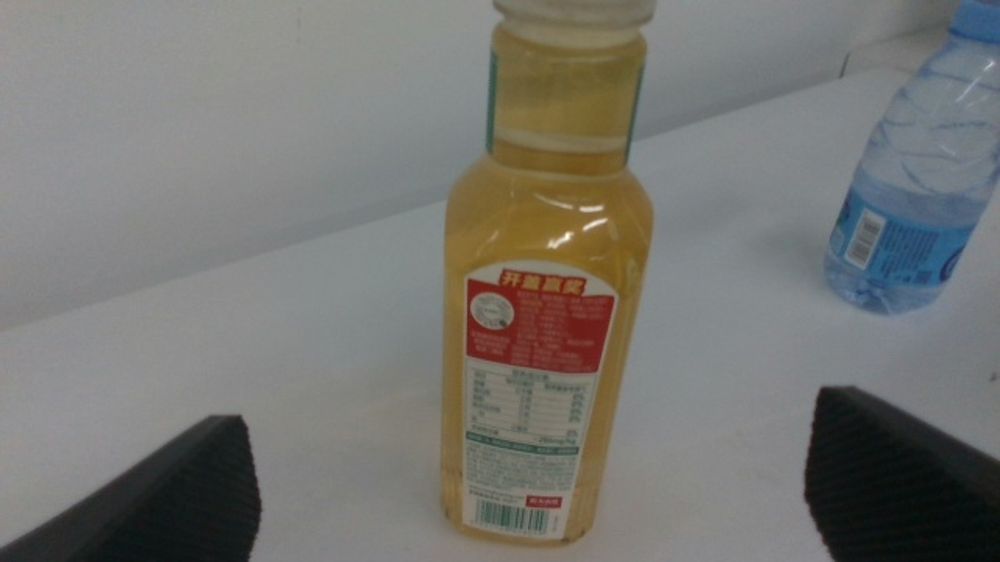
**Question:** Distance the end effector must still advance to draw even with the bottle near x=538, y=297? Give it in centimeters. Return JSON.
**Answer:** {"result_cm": 7.6}

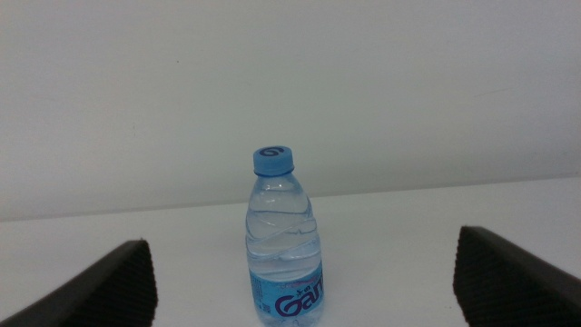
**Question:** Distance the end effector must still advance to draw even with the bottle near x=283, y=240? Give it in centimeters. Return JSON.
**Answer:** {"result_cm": 17.9}

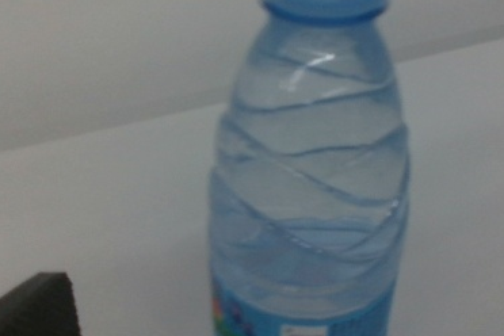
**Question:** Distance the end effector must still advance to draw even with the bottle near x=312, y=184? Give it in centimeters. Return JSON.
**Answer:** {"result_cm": 5.8}

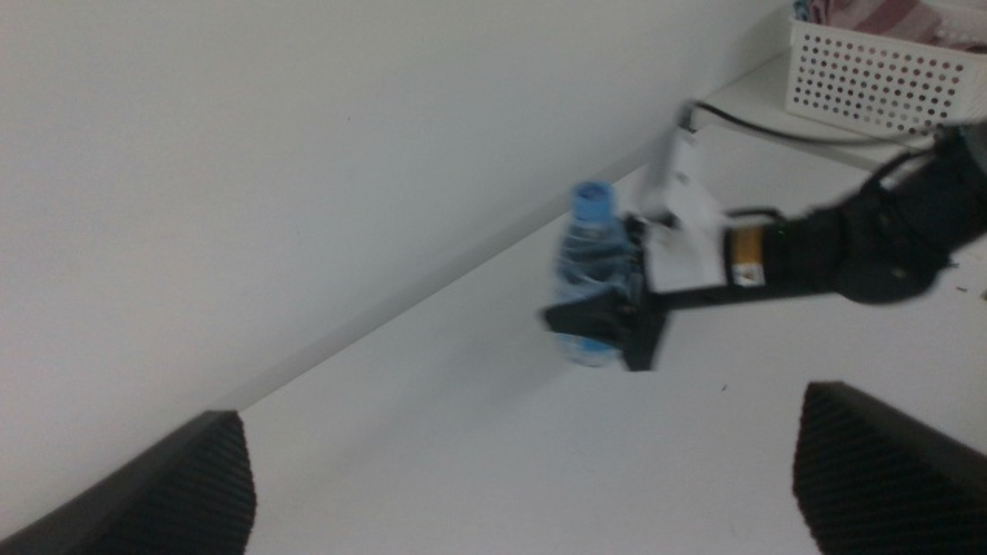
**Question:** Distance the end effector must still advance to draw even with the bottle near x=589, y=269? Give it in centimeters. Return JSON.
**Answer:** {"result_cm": 36.4}

